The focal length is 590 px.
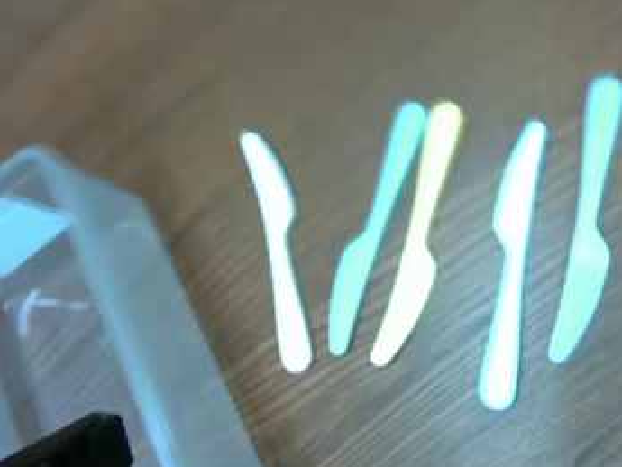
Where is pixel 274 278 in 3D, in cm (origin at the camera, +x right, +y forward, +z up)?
(-2.4, 42.0, -3.2)

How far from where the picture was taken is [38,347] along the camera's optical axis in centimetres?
51.0

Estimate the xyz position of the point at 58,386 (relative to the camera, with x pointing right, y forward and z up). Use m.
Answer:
(-0.196, 0.492, -0.121)

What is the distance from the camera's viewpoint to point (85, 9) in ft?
1.84

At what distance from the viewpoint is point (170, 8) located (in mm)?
515

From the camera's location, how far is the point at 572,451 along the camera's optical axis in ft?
1.02

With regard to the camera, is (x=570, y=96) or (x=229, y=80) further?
(x=229, y=80)

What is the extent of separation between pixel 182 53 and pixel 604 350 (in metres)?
0.39

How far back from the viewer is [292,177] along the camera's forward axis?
0.43 metres

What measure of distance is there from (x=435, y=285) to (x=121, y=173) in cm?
28.2

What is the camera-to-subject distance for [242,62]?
1.538 ft

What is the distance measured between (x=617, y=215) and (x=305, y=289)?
20.7 cm

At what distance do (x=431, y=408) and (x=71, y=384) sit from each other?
11.49 inches

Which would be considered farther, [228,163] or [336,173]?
[228,163]

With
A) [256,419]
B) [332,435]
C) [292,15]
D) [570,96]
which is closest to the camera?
[570,96]

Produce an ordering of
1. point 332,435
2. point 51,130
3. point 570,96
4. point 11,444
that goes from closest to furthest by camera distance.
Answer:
point 570,96 < point 332,435 < point 11,444 < point 51,130

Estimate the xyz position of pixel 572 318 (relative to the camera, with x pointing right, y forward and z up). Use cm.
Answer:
(15.2, 32.3, -5.0)

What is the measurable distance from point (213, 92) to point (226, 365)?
0.21 m

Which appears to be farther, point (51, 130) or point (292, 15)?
point (51, 130)

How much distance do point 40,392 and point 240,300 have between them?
0.640 feet

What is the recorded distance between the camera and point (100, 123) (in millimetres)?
527

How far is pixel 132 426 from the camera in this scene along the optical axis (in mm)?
452

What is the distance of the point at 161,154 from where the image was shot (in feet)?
1.60
